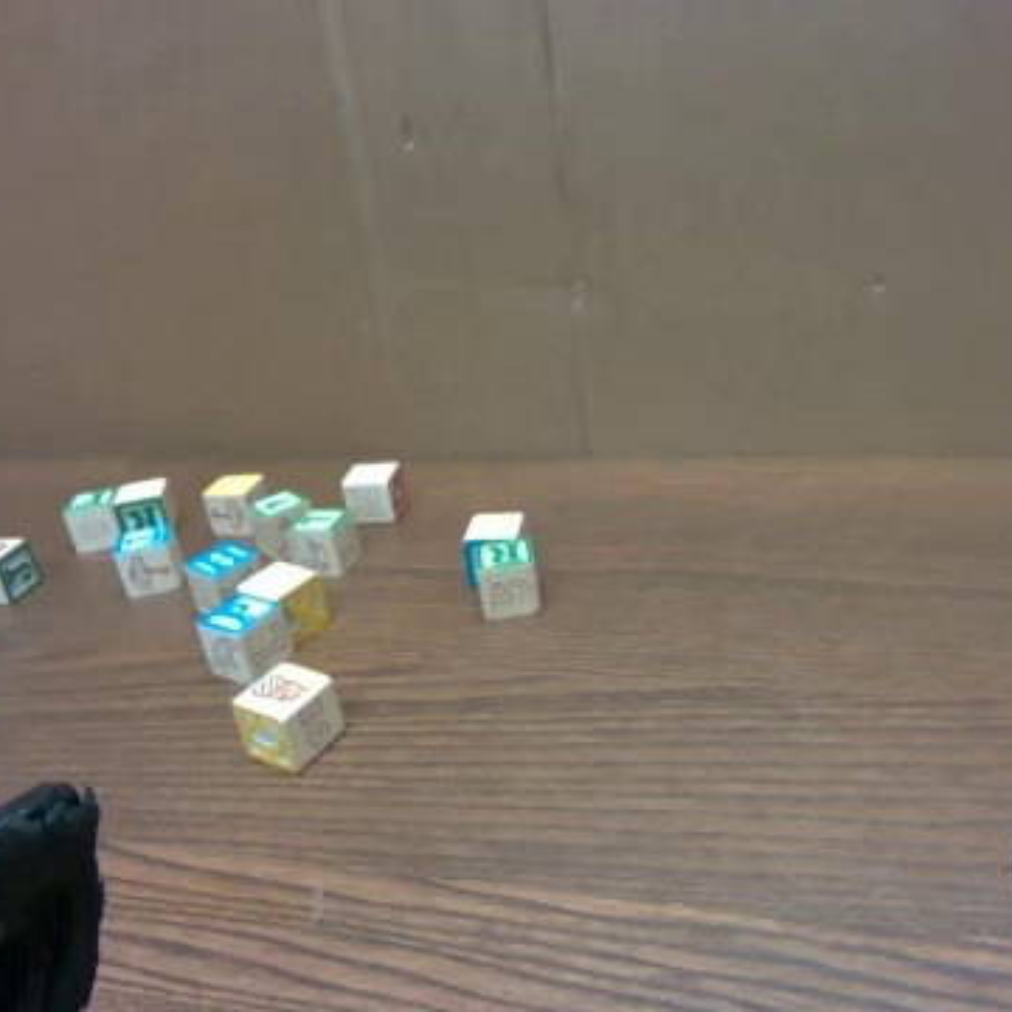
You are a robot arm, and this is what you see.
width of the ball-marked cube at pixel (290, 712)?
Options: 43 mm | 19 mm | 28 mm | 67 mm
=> 43 mm
